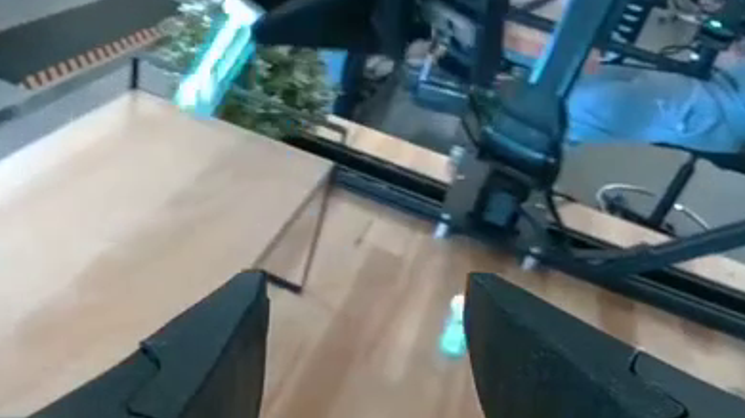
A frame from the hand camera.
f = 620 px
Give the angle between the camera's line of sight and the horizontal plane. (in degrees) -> 33
